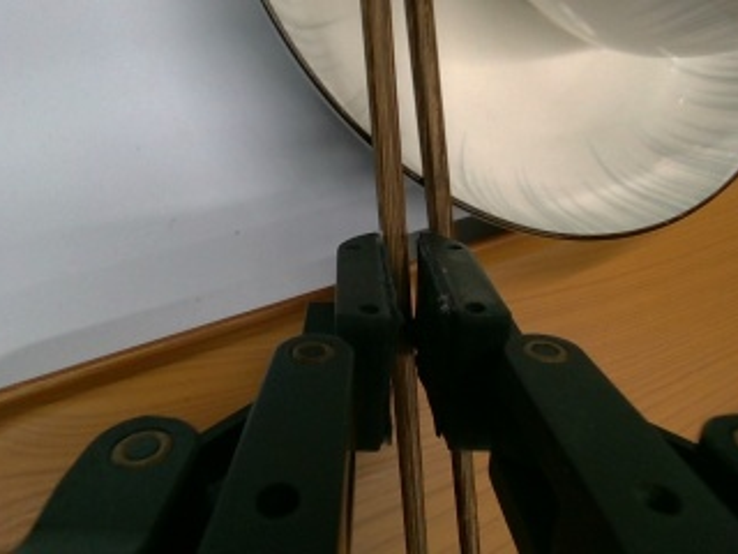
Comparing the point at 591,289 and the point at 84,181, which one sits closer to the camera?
the point at 84,181

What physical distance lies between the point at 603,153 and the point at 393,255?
0.306ft

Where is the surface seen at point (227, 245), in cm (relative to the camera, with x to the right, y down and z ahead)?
(-3.5, -0.8, 12.4)

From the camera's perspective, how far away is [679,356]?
17.4 centimetres

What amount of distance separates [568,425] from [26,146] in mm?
119

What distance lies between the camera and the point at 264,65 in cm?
12.6

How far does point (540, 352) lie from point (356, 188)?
0.256 feet

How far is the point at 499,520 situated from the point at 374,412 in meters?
0.10

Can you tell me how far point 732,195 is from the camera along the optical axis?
0.597 feet

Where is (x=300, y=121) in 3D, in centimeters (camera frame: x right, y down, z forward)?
(-1.8, -4.0, 12.9)

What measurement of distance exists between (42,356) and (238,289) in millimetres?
45

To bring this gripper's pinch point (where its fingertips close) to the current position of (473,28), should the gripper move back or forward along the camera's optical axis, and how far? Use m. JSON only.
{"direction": "forward", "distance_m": 0.026}

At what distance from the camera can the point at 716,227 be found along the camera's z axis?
7.07 inches

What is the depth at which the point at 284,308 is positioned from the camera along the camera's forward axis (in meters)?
0.12

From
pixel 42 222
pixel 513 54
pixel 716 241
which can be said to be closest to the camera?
pixel 42 222

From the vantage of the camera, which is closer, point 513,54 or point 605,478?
point 605,478

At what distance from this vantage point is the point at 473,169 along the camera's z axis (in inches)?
5.31

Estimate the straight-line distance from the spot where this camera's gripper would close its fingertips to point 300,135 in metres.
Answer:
0.05

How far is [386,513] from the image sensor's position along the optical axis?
13.6 centimetres

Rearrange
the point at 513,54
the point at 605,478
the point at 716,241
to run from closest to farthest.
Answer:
the point at 605,478
the point at 513,54
the point at 716,241

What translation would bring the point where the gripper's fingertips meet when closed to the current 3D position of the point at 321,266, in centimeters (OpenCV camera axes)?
(-2.2, -0.5, 2.1)

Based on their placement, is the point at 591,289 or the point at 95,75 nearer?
the point at 95,75

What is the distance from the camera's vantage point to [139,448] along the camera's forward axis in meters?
0.06

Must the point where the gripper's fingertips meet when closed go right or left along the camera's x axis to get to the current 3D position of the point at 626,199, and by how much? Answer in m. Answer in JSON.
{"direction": "right", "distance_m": 0.062}

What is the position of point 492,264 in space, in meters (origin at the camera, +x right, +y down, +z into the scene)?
(0.036, -0.004, 0.146)

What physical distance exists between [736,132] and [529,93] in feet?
0.21

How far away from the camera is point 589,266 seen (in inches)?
6.27
